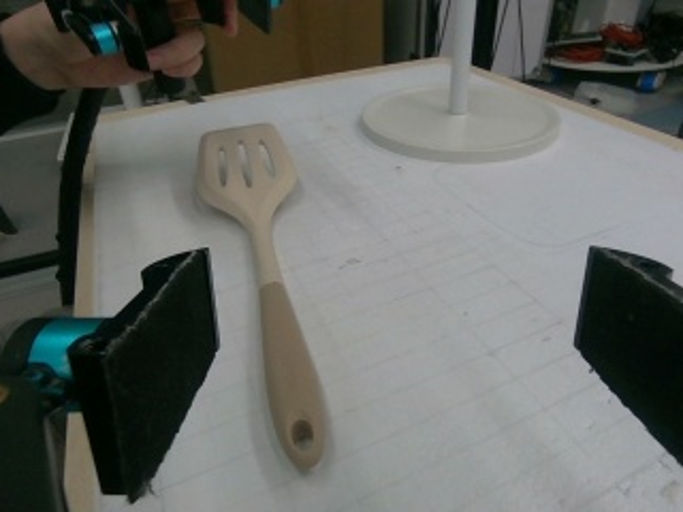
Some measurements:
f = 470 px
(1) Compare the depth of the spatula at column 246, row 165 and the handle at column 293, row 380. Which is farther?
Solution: The spatula
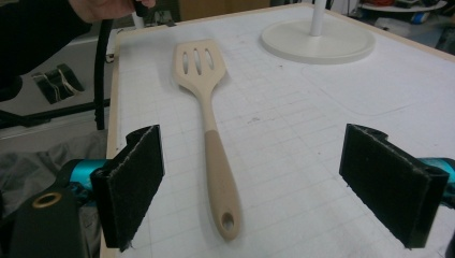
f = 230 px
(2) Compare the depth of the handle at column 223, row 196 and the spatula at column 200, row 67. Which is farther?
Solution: The spatula
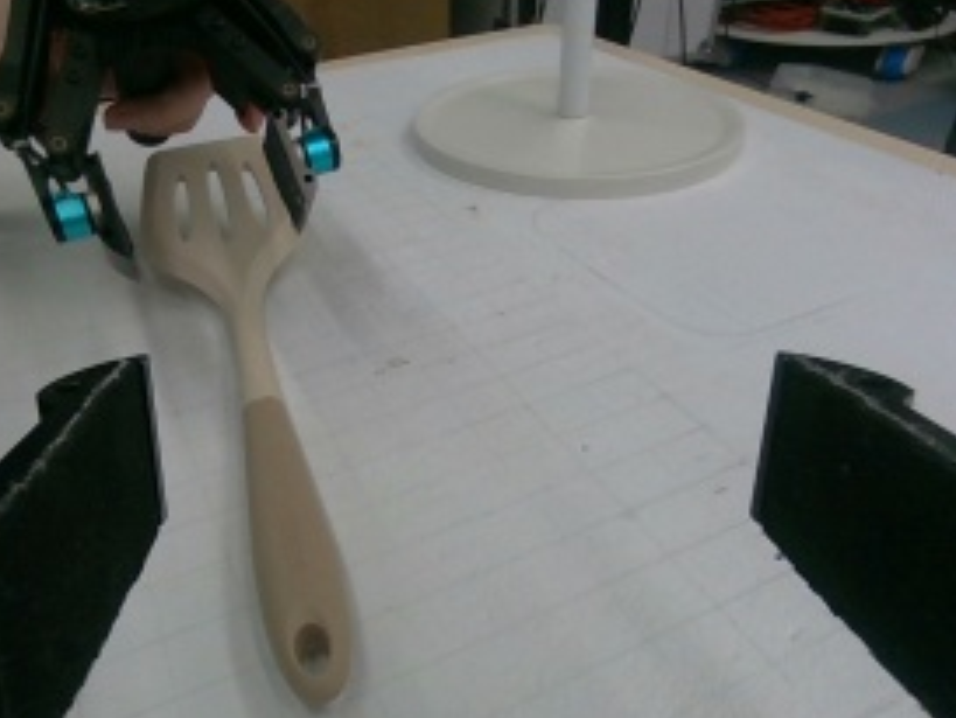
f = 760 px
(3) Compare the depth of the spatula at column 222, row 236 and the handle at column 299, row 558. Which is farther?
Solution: The spatula
